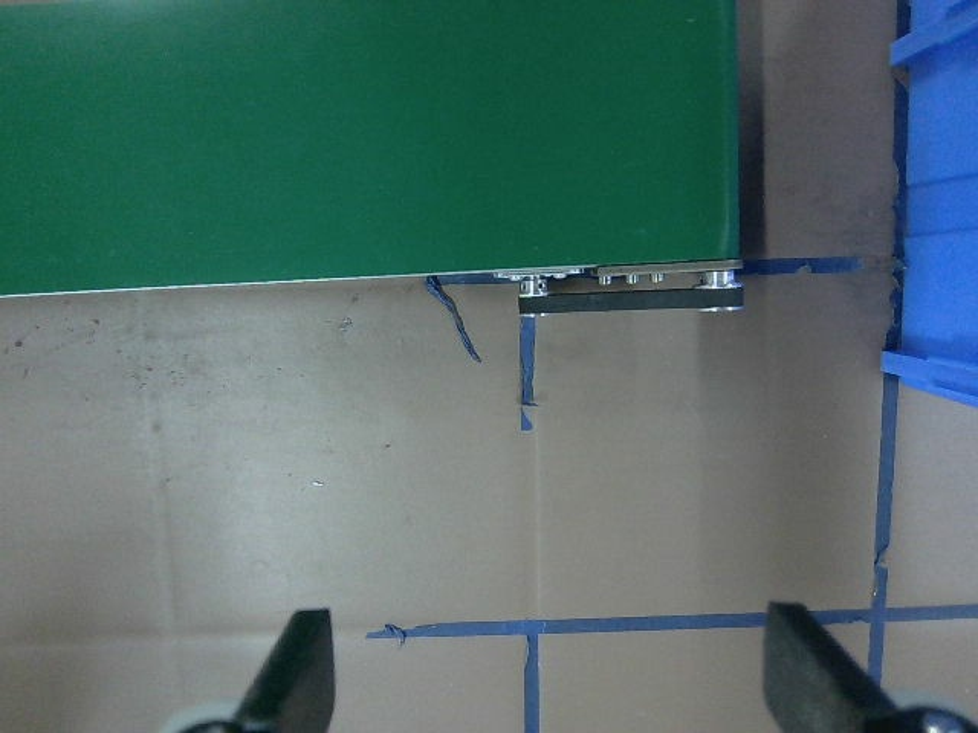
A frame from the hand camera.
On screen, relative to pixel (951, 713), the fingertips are higher.
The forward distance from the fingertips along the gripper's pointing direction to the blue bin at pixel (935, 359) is 24.6 centimetres.
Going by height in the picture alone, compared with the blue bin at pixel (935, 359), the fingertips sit lower.
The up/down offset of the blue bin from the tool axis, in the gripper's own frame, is 4.0 centimetres up.
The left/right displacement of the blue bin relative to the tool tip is 24.0 centimetres to the right.
